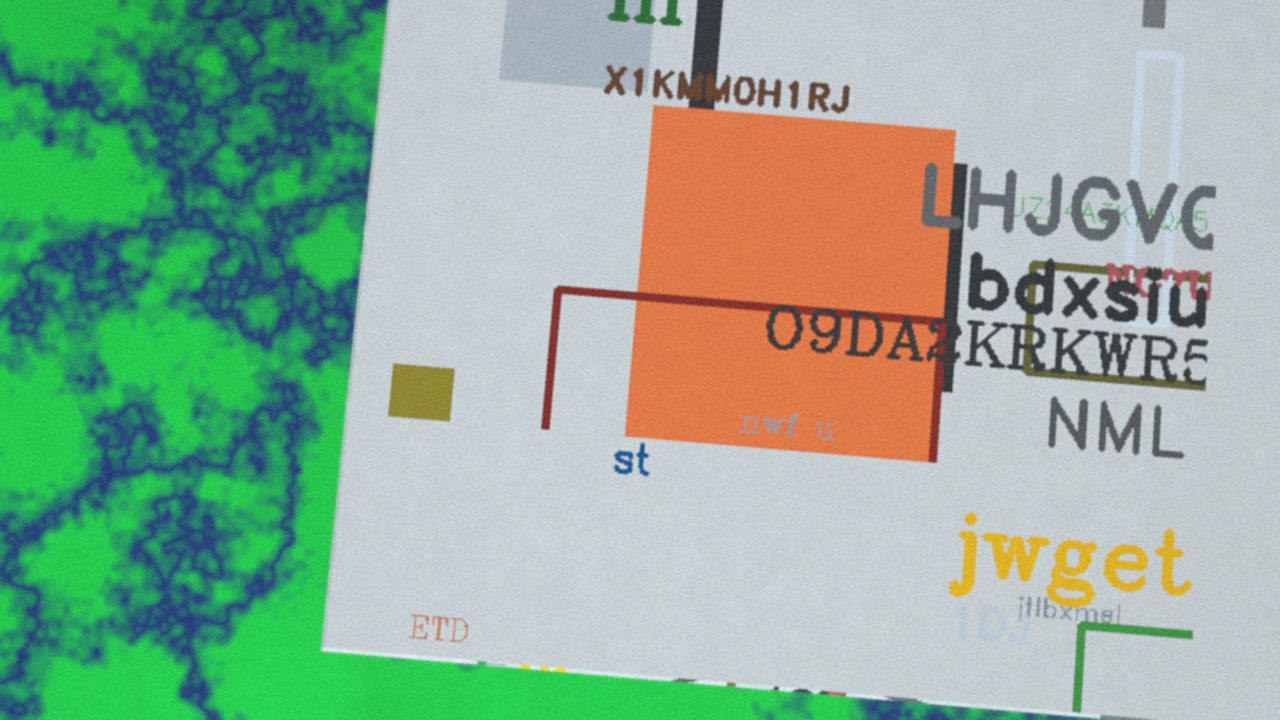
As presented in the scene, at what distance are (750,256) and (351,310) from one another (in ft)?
0.349

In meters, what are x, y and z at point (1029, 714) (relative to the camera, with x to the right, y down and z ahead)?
(0.088, 0.080, 0.393)

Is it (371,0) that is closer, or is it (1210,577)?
(1210,577)

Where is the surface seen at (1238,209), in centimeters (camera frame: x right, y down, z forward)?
(11.9, -3.0, 34.6)

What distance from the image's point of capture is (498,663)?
33.7cm

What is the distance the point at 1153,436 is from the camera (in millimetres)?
341

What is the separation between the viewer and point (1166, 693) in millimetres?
336

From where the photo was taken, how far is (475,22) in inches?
13.78

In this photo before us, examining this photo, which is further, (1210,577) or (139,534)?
(139,534)

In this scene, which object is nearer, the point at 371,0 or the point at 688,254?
the point at 688,254

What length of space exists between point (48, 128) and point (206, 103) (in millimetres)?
37

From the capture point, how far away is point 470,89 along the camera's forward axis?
34.9cm

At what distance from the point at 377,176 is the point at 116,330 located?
93 mm

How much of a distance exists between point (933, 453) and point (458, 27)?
12.8 centimetres

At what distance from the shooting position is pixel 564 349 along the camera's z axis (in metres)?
0.343

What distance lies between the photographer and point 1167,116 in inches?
13.69

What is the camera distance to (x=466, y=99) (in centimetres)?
34.8

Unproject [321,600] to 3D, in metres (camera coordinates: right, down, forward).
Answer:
(-0.073, 0.055, 0.396)

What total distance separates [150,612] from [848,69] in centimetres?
19.8

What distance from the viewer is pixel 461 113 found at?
348 mm

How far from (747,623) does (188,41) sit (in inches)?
7.62
